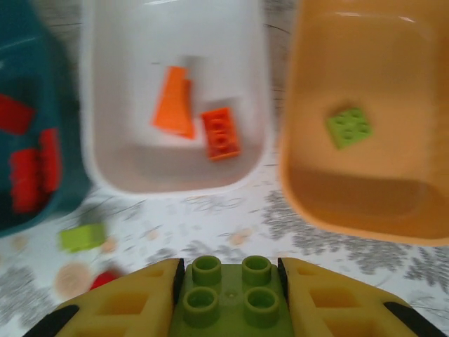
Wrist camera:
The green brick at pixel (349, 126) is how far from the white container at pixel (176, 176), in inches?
Estimated: 7.1 in.
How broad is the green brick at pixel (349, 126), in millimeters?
I'd estimate 36 mm.
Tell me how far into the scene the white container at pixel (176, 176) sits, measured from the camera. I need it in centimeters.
29.0 cm from the camera.
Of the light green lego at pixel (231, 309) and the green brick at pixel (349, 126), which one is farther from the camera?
I'd go with the green brick.
